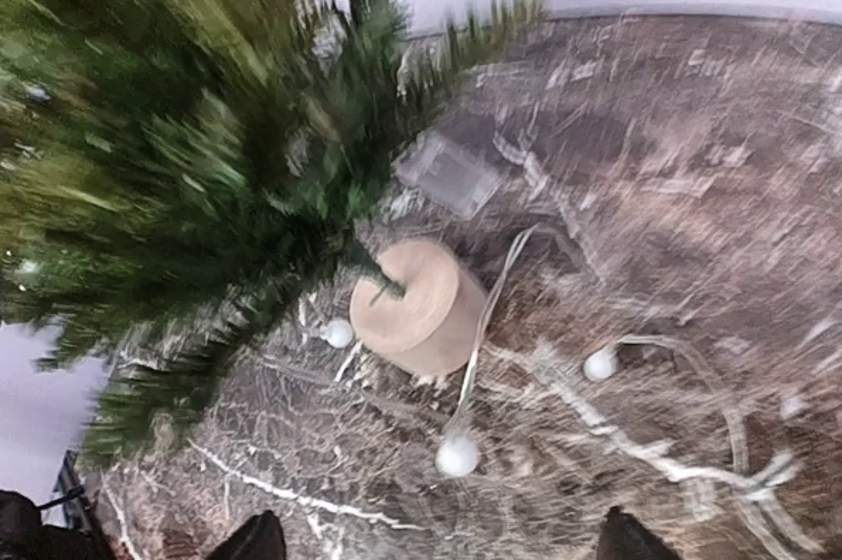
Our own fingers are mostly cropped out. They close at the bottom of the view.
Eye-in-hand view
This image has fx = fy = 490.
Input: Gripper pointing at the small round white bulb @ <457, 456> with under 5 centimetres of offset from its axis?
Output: no
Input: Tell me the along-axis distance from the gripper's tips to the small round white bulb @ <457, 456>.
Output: 5.9 inches
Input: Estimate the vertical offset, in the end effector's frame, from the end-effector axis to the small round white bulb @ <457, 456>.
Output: down: 4.7 inches
